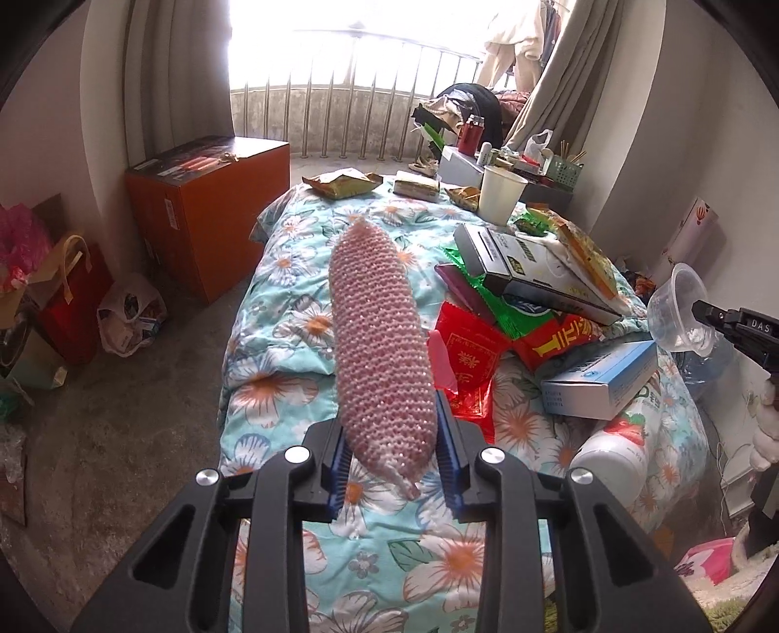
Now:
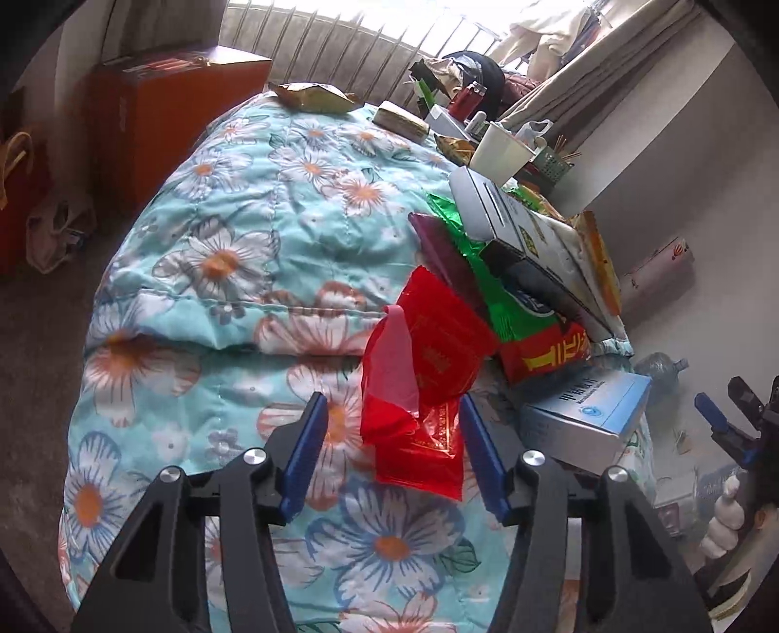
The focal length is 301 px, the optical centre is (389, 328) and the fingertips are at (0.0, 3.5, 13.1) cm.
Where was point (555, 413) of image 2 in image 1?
[561, 381]
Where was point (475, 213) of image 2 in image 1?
[471, 258]
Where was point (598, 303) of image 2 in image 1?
[596, 293]
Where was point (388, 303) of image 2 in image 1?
[430, 330]
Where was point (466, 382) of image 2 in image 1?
[489, 371]
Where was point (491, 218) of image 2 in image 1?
[483, 258]
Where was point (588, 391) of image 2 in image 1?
[595, 362]
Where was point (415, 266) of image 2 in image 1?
[443, 302]
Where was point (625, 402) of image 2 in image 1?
[621, 363]
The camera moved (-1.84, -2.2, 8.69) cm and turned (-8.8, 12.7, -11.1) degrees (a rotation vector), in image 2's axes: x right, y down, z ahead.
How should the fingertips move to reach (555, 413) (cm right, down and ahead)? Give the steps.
In image 1: (561, 381)
Lens distortion: significant, but it mostly cancels in the depth
Without the rotation = (561, 381) rotated by (8.8, -12.7, 11.1) degrees = (472, 354)
Disparity in x = 472 - 555 = -83 px
Pixels from centre = 472 - 389 = 83 px
Depth = (focal length * move right - pixels from centre * move ahead) / disparity = (301 * (-1.84) - 83 * 8.69) / (-83) = (-553.84 - 721.27) / (-83) = -1275.11 / (-83) = 15.4 cm
Right of the camera ~ 9.9 cm
Down from the camera ~ 5.0 cm
Offset = (right, down, depth) - fingertips = (9.9, 5.0, 15.4) - (0.0, 3.5, 13.1) = (9.9, 1.5, 2.3) cm
Would the fingertips close on that exact spot? no
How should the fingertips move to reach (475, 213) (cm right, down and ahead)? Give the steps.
In image 1: (471, 258)
Lens distortion: small
Without the rotation = (471, 258) rotated by (8.8, -12.7, 11.1) degrees = (421, 222)
Disparity in x = 421 - 475 = -54 px
Pixels from centre = 421 - 389 = 32 px
Depth = (focal length * move right - pixels from centre * move ahead) / disparity = (301 * (-1.84) - 32 * 8.69) / (-54) = (-553.84 - 278.08) / (-54) = -831.92 / (-54) = 15.4 cm
Right of the camera ~ 4.8 cm
Down from the camera ~ -6.4 cm
Offset = (right, down, depth) - fingertips = (4.8, -6.4, 15.4) - (0.0, 3.5, 13.1) = (4.8, -9.9, 2.3) cm
Would the fingertips close on that exact spot? no
